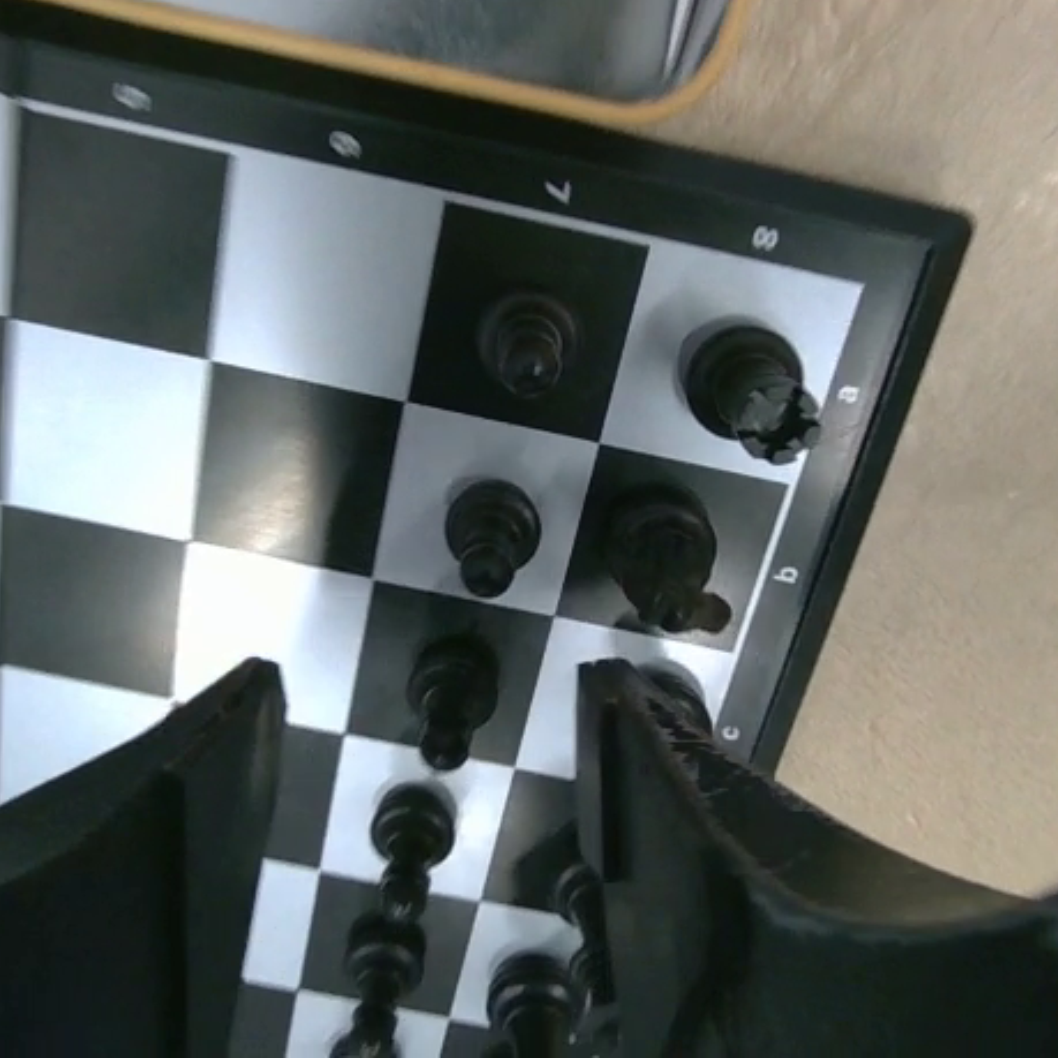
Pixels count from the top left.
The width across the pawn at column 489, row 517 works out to 1.5 cm.
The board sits 16.0 cm from the camera.
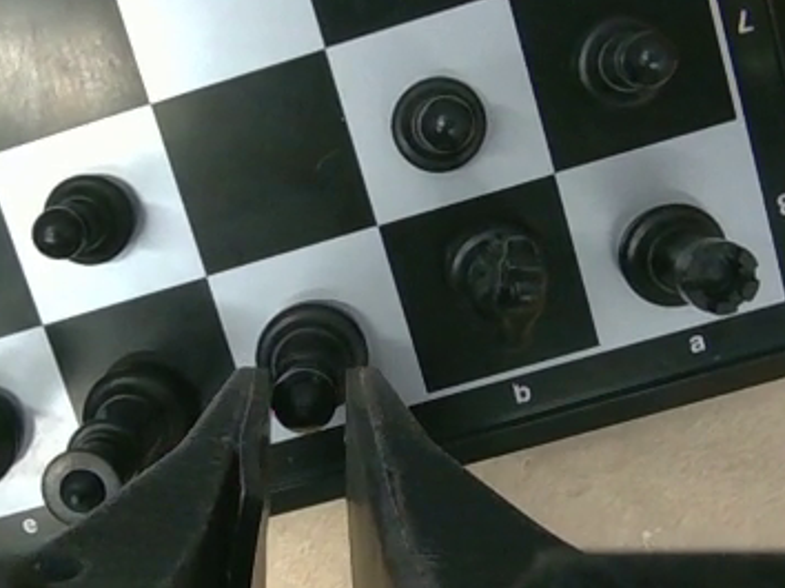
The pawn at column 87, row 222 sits 16.5 cm from the camera.
